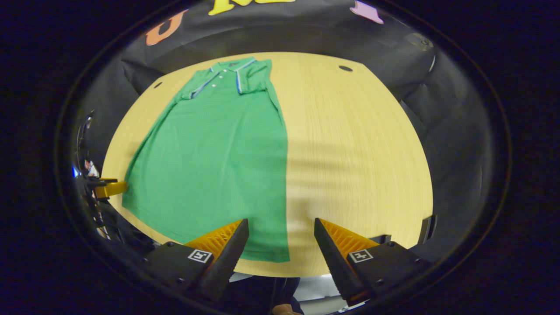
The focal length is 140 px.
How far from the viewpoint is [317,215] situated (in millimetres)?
177

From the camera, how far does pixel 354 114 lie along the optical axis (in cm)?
25.5

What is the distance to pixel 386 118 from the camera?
0.835 feet

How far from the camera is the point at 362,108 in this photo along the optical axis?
0.871 ft

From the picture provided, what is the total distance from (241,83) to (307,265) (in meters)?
0.44

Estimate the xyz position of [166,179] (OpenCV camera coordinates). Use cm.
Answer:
(-20.6, 3.7, 19.0)

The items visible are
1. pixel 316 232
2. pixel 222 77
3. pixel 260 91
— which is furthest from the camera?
pixel 222 77

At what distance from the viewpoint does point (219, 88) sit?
297 mm

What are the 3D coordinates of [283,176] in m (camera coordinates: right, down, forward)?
(0.004, 0.025, 0.200)

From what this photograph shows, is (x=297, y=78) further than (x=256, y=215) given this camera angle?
Yes

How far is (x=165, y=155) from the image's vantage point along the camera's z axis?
8.24 inches

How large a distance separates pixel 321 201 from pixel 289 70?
40.1 cm

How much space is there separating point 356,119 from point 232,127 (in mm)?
247

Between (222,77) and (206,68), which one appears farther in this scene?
(206,68)

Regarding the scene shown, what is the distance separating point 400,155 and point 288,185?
0.24 meters

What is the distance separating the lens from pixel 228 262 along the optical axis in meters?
0.07

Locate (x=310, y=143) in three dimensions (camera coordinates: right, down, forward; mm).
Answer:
(49, -32, 224)

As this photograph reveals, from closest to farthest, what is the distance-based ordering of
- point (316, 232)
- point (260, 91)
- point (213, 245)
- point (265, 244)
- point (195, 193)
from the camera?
1. point (213, 245)
2. point (316, 232)
3. point (265, 244)
4. point (195, 193)
5. point (260, 91)

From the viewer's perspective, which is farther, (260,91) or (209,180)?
(260,91)

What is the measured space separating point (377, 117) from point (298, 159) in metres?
0.23

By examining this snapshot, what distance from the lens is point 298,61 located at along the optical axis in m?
0.37

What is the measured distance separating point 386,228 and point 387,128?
236 millimetres

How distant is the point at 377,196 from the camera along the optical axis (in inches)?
7.22
